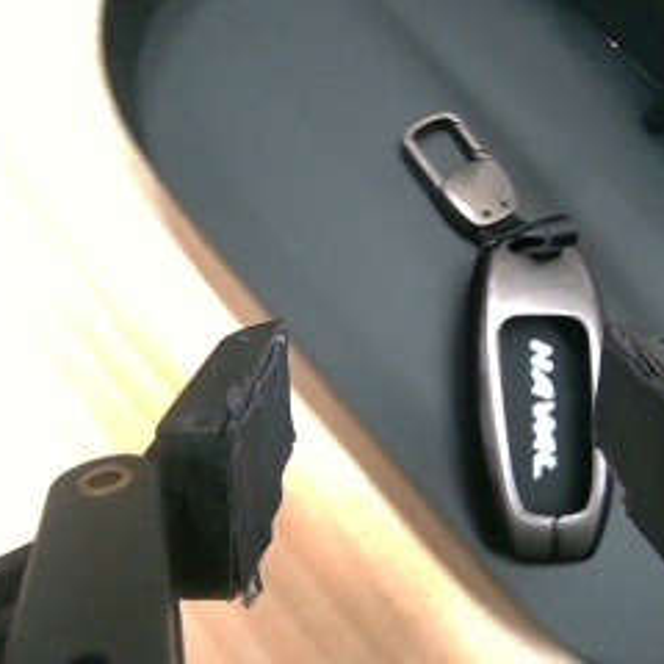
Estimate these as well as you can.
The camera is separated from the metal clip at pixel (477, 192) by 18.8 centimetres.
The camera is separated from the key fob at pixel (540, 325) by 17.0 centimetres.
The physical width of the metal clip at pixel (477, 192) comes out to 2.1 centimetres.
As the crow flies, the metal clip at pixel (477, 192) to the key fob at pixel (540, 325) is 4.8 centimetres.
